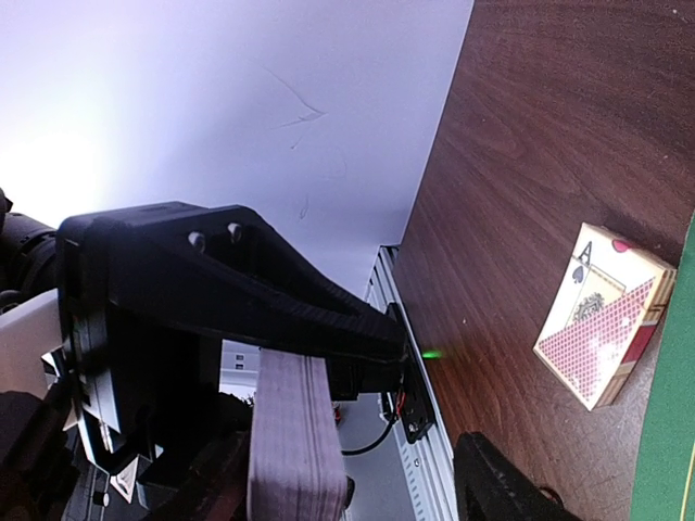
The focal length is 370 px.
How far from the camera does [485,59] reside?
12.87 inches

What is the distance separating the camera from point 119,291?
80 millimetres

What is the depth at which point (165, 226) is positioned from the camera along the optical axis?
0.286ft

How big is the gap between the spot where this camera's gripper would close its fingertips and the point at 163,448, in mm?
81

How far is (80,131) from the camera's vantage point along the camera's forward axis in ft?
1.397

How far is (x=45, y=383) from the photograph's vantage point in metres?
0.082

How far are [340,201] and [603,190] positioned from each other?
407mm

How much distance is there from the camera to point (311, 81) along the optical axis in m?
0.437

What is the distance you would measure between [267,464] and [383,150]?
49.2 cm

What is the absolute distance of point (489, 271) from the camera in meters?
0.318

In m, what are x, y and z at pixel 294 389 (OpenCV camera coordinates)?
(-0.012, 0.028, 0.075)

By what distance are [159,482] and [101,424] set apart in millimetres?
29

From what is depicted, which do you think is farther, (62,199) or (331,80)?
(62,199)

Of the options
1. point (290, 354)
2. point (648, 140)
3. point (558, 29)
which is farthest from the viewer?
point (558, 29)

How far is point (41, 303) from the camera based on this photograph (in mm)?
84

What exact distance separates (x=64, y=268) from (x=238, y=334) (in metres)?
0.057

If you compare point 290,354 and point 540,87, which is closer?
point 290,354

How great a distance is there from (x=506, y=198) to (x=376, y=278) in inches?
14.30

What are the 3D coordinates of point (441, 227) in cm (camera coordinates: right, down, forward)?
(10.3, -3.5, 41.8)

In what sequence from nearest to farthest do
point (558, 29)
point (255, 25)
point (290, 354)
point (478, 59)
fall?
point (290, 354), point (558, 29), point (478, 59), point (255, 25)

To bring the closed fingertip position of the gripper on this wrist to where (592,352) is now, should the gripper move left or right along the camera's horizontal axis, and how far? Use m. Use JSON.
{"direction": "right", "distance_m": 0.134}

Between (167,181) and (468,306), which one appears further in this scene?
(167,181)

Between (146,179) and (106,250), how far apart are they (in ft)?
1.647

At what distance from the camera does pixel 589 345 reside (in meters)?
0.176

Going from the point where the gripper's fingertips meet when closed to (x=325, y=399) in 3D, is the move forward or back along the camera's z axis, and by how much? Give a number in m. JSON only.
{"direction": "back", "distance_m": 0.019}

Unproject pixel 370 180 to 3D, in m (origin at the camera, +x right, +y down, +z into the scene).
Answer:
(0.027, -0.114, 0.539)

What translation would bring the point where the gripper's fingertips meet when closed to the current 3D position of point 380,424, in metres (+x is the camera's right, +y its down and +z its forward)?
(0.042, 0.206, 0.442)
